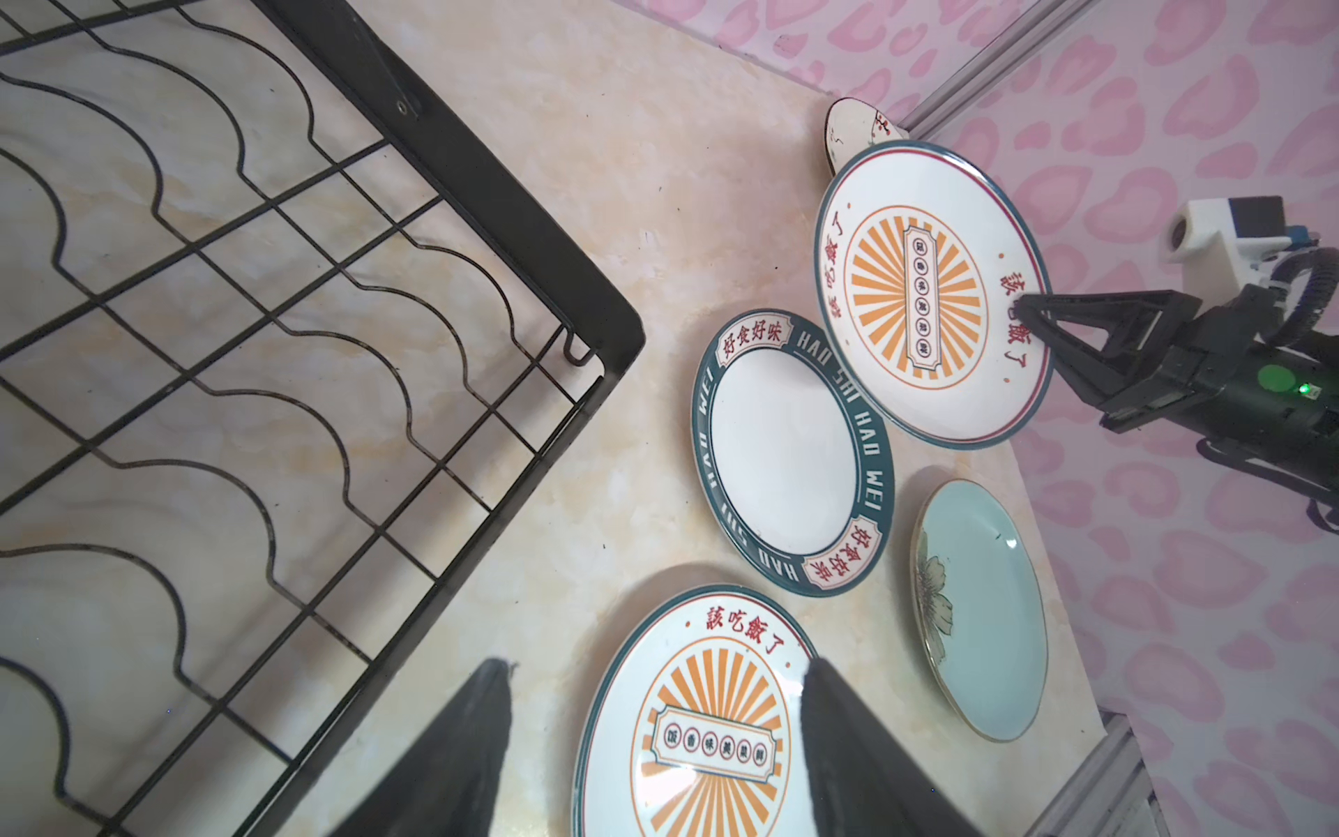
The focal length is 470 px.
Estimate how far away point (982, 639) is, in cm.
41.5
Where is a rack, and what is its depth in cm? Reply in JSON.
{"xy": [276, 242], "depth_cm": 21.3}
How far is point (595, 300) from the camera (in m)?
0.245
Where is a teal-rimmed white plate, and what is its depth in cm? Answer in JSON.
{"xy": [788, 428], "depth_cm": 37.5}
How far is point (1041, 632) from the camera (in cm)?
44.1
